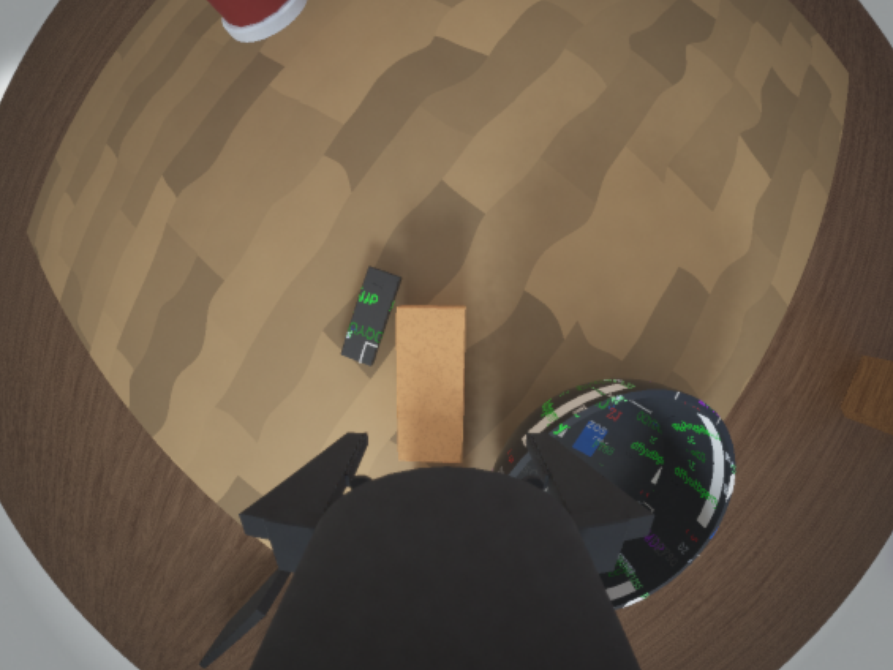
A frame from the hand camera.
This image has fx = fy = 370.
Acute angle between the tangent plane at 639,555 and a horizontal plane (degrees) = 80
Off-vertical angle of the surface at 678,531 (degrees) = 6
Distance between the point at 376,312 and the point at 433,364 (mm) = 57
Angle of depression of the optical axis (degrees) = 83
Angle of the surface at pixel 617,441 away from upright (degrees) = 90
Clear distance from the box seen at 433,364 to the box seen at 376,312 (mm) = 7
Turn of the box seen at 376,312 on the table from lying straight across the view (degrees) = 71
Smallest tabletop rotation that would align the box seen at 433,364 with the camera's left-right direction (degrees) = 89
